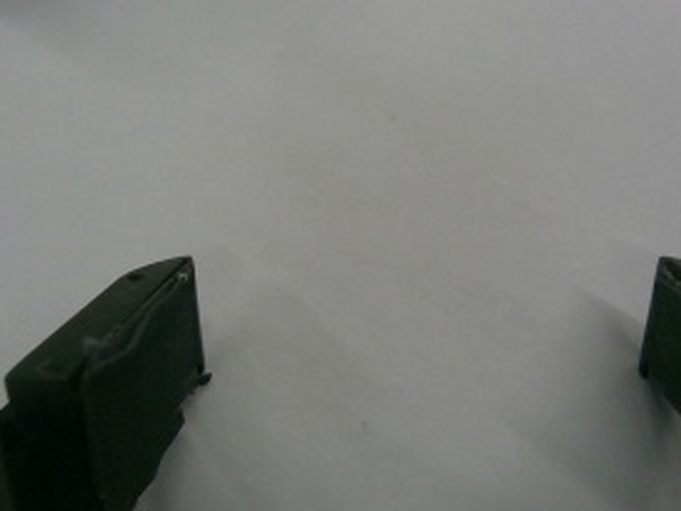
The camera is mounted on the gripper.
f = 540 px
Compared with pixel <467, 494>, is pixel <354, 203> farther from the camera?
yes
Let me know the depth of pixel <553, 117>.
13.0 centimetres
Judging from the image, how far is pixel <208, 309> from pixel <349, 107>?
6.0 centimetres
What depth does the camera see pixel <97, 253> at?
11.9 centimetres
